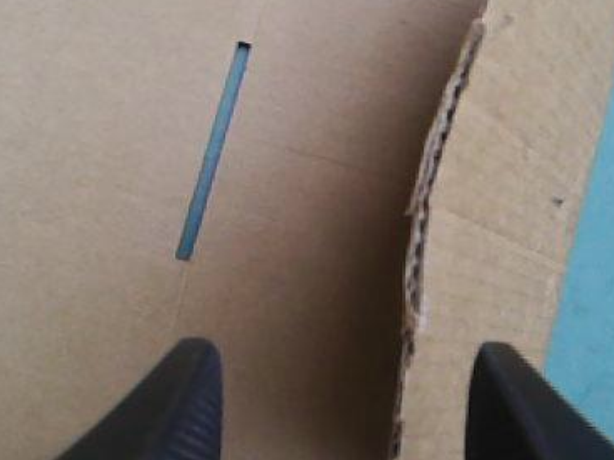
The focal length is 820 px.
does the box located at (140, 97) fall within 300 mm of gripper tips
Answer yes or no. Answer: yes
